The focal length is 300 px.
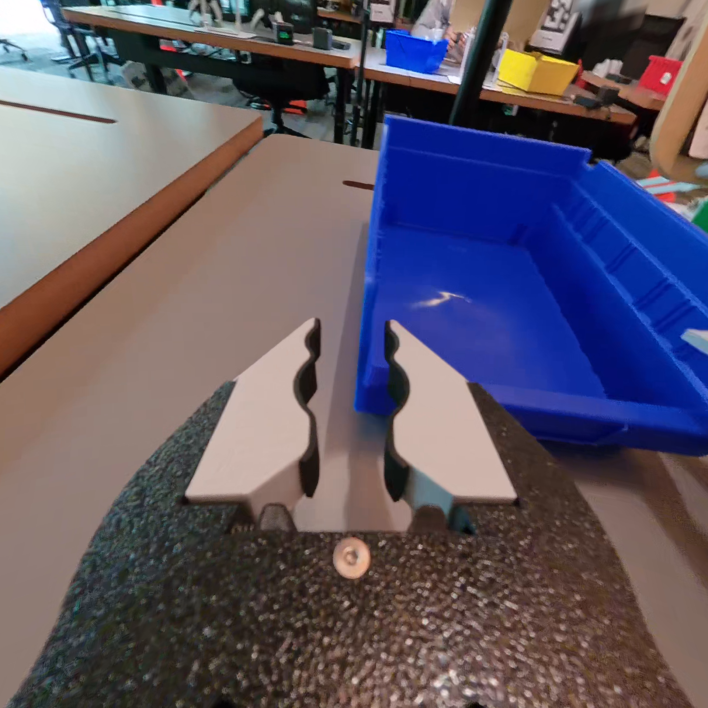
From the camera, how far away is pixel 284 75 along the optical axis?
1.32m

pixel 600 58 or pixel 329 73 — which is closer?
pixel 600 58

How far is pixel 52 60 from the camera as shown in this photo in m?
3.27

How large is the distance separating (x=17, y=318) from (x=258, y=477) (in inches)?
9.43

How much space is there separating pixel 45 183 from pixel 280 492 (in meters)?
0.41

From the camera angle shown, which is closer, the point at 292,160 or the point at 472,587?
the point at 472,587

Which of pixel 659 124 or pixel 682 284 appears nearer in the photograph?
pixel 682 284

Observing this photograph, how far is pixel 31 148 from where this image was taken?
0.33m

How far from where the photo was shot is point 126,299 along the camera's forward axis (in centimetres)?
23.6

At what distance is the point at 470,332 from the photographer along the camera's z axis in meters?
0.26

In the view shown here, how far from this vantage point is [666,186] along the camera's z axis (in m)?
0.52

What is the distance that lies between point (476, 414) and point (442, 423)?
1.1cm

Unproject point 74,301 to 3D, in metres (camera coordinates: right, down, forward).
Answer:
(-0.216, -0.040, 0.229)

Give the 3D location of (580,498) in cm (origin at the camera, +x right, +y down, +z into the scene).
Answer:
(4.8, 3.1, 6.3)

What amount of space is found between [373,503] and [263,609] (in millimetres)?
128

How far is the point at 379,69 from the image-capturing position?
48.75 inches

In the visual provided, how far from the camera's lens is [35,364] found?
0.19 metres
